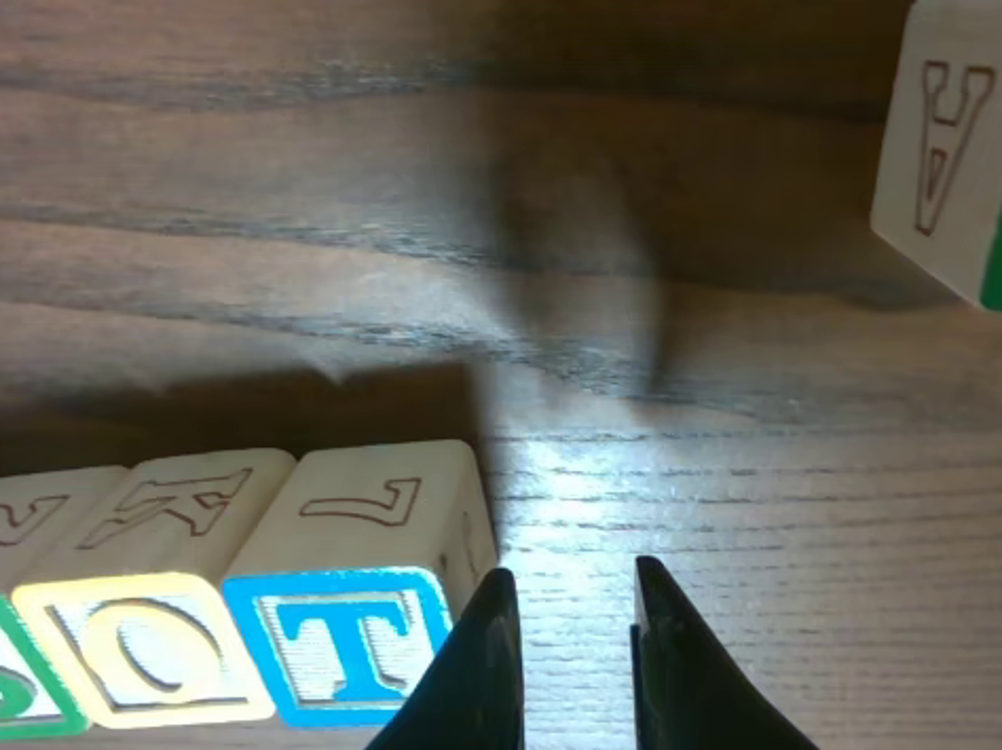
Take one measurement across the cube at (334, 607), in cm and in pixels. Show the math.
Physical size ≈ 4.4 cm
Edges: (275, 699), (444, 441)
Apparent size = √((444 − 275)² + (699 − 441)²) = 308 px
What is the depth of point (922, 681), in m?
0.135
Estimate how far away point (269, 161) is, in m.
0.096
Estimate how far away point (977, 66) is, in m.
0.069
